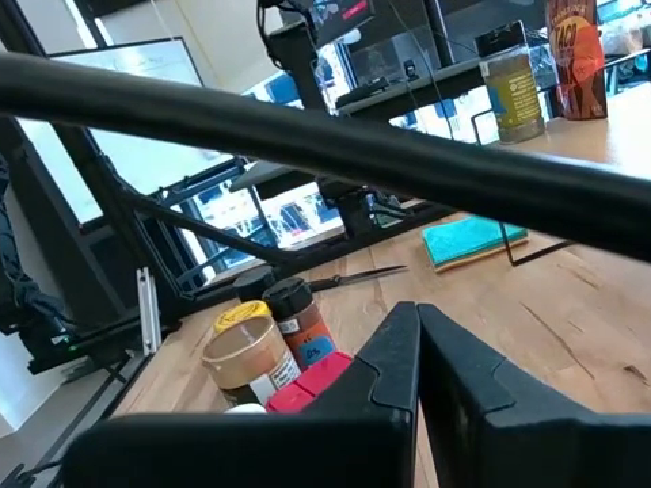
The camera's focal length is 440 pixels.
Operator: Along the viewing direction, how far away is the point at [60, 382]? [inches] No need to be exact.
Robot: 131 inches
Operator: Distance from camera to the point at [510, 90] minus distance to the point at [448, 458]: what is it? [inches] No need to be exact.
Robot: 13 inches
Operator: Estimate the distance that separates the point at [448, 458] and the point at [75, 34]. [inches] No need to be exact.
Robot: 132 inches
Operator: Taking depth into account, what's the distance between the point at [109, 29] and the point at [455, 285]? [inches] No need to be exact.
Robot: 126 inches
Operator: Estimate the distance that separates the point at [383, 222] and the point at [60, 382]. [inches] No need to be exact.
Robot: 133 inches
Operator: How far into the scene is the point at [109, 29], counting from the camera? [inches] No need to be exact.
Robot: 116 inches
